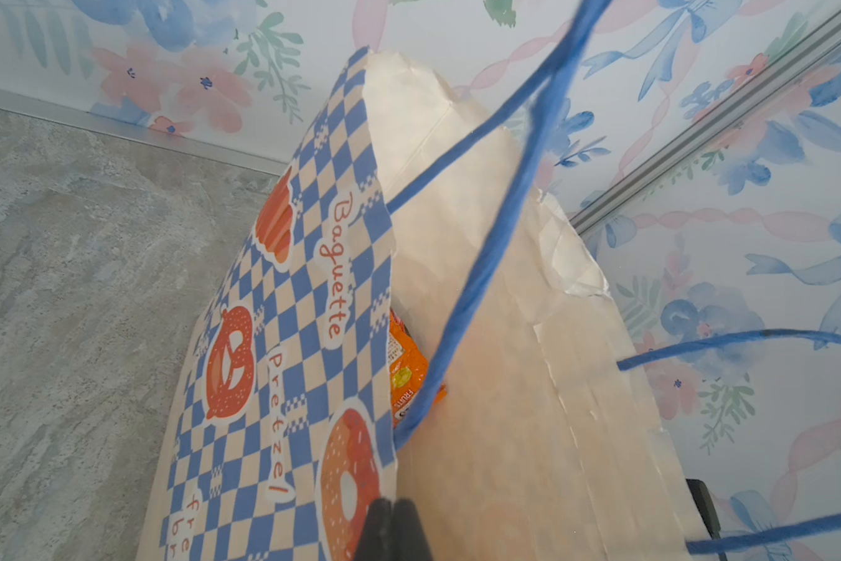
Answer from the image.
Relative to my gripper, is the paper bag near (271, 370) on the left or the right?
left
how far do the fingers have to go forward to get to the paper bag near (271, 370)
2.9in
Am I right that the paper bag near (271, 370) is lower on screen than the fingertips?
no
